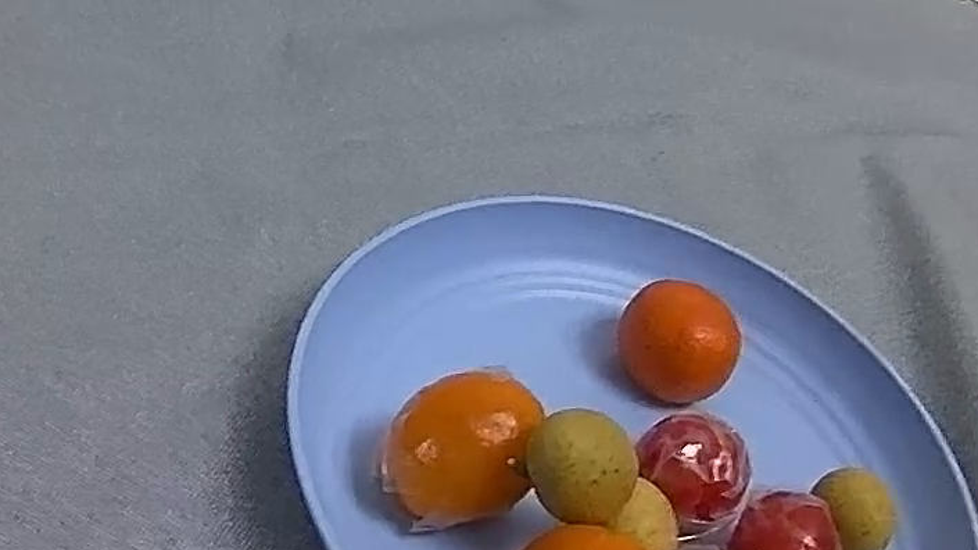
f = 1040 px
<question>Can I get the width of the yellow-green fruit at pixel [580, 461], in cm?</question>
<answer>2.6 centimetres.</answer>
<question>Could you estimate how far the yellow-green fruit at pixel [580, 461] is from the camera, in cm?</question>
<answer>22.5 centimetres.</answer>
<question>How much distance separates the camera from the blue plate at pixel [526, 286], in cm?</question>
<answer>31.4 centimetres.</answer>
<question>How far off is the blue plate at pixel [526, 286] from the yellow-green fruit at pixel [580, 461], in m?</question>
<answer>0.103 metres.</answer>
